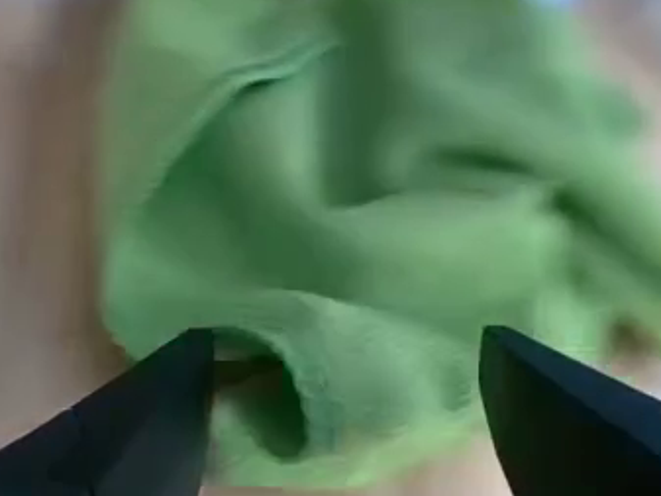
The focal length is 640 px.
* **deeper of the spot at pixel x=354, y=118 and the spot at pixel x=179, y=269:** the spot at pixel x=354, y=118
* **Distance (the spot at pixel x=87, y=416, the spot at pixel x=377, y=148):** 5 inches
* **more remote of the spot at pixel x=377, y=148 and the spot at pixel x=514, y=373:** the spot at pixel x=377, y=148
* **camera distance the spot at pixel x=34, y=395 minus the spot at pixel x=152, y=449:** 2 inches
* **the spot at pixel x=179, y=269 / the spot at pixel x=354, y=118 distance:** 3 inches
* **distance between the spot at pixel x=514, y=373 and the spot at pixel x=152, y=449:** 2 inches
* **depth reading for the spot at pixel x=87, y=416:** 3 inches
